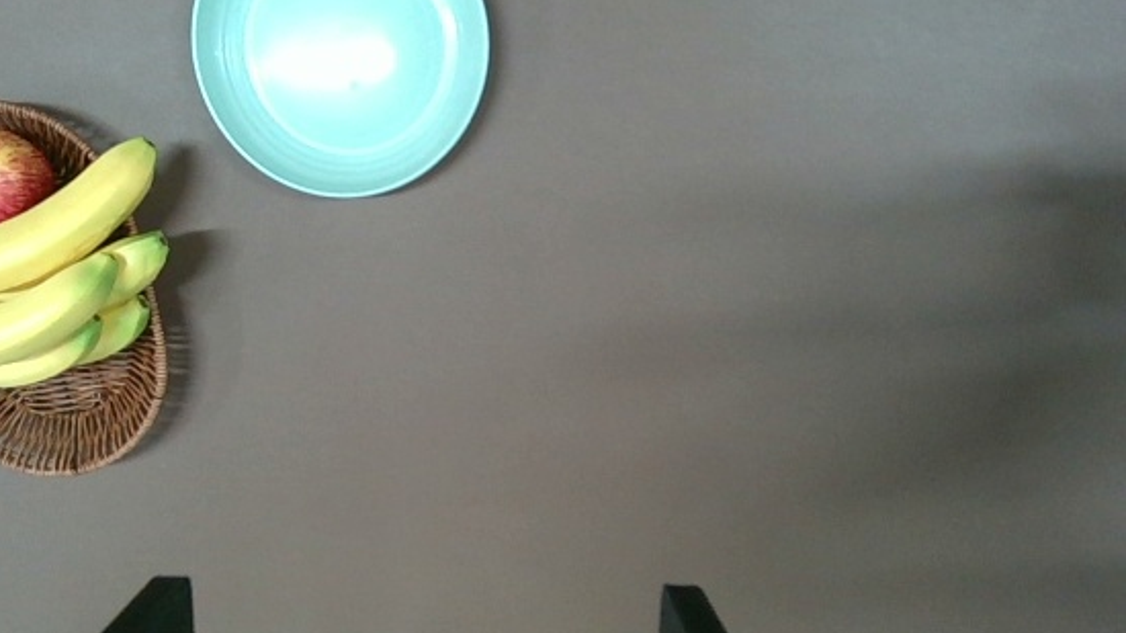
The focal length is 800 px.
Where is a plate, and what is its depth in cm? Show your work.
Pixel: (340, 23)
Edges: (193, 38), (488, 38)
Apparent span = 488 - 193 = 295 px
True span ≈ 19.6 cm
Depth = focal length * true span / apparent span = 800 * 19.6 / 295 = 53.2 cm
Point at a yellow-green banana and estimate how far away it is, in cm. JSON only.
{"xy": [13, 252], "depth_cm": 50.1}
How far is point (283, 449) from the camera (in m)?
0.625
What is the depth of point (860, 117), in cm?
53.8
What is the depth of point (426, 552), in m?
0.641
